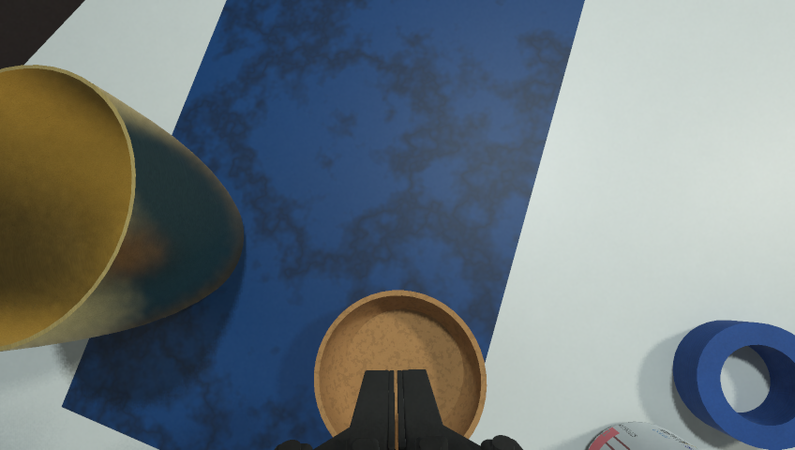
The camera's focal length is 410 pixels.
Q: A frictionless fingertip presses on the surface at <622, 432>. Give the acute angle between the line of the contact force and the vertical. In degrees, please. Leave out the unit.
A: 90
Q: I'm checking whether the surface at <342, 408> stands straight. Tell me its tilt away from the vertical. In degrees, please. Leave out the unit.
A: 25
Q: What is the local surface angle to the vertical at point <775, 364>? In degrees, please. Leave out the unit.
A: 0
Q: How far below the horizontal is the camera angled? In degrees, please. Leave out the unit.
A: 78
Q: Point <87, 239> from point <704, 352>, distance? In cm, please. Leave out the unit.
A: 30
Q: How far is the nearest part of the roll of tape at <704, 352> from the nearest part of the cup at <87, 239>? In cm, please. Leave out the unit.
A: 22
